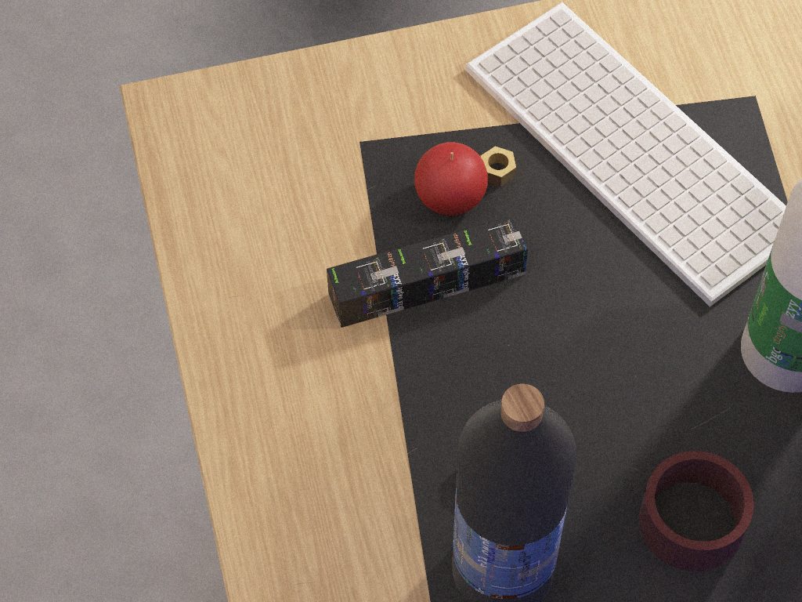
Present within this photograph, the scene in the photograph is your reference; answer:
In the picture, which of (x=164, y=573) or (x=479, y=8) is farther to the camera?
(x=479, y=8)

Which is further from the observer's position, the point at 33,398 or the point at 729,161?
the point at 33,398

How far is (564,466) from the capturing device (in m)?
1.25

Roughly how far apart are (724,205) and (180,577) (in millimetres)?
913

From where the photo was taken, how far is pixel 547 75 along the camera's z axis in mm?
1720

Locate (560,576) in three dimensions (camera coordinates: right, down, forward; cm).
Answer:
(13.7, 23.6, 146.4)

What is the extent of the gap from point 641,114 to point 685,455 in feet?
1.28

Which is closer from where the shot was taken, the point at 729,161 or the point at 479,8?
the point at 729,161

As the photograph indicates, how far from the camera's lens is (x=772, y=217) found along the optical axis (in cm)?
162.9

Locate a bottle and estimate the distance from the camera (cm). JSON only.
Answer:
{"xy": [511, 498], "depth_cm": 124.4}

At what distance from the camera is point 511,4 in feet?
8.68

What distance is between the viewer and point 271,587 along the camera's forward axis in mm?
1462

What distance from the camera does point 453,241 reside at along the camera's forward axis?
5.195 ft

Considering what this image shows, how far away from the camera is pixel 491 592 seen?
1.41 metres

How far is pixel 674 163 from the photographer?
166.1 cm

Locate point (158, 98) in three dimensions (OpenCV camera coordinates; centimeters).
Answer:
(-24.6, -20.5, 172.7)

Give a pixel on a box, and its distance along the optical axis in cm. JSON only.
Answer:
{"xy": [427, 271], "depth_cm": 156.7}

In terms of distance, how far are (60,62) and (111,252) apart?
358 millimetres

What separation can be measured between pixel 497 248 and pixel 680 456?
0.26 metres
